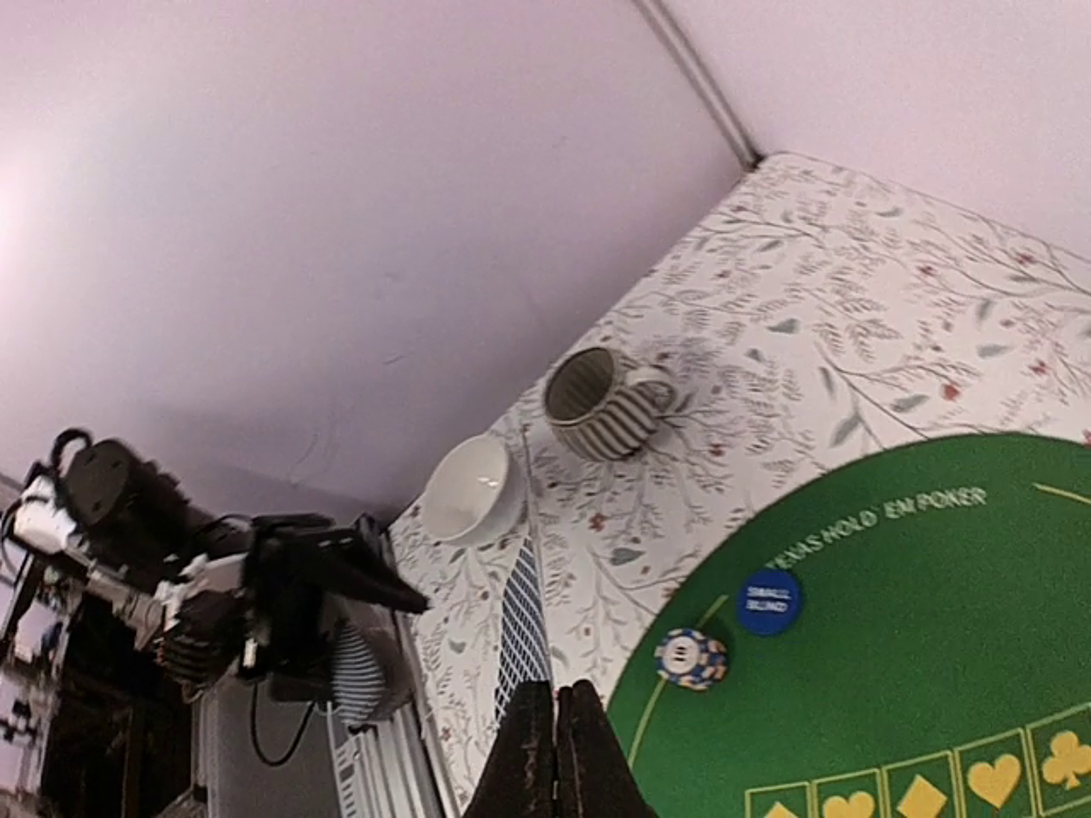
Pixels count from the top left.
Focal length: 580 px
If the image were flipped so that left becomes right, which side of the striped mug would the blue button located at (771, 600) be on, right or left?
Left.
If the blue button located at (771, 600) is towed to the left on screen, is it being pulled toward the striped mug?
Yes.
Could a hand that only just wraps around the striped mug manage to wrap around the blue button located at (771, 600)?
Yes.
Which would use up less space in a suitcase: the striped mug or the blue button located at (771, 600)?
The blue button.
